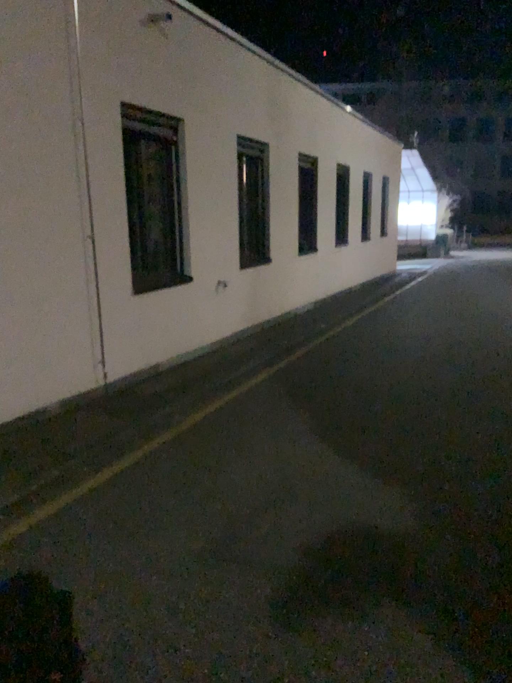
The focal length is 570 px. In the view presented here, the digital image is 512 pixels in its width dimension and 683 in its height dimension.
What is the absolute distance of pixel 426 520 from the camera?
9.66 feet

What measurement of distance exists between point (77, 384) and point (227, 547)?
2.53 meters

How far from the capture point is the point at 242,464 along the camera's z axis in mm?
3748

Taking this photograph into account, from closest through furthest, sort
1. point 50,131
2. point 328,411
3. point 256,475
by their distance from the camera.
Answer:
point 256,475
point 50,131
point 328,411

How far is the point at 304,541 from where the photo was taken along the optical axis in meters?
2.77

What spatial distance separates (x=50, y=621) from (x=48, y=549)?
0.57 meters

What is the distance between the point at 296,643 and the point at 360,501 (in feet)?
3.87

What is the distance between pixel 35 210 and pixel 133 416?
176 centimetres

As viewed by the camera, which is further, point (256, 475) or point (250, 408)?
point (250, 408)

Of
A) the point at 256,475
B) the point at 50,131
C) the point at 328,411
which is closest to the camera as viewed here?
the point at 256,475

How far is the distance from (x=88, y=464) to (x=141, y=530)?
101cm

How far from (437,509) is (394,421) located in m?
1.36

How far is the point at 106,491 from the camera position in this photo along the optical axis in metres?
3.39

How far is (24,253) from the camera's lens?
4.15 metres

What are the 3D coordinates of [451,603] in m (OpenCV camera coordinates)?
(0.79, 1.08, 2.29)

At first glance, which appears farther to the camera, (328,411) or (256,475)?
(328,411)

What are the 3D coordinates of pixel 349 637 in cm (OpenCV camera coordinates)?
(35, 112, 210)

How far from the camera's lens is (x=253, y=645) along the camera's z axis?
209cm

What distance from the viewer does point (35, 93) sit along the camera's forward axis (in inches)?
162

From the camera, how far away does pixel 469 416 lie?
14.5 ft

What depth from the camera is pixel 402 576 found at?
8.11ft

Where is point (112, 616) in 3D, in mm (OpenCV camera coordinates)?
(-567, 1121, 2264)
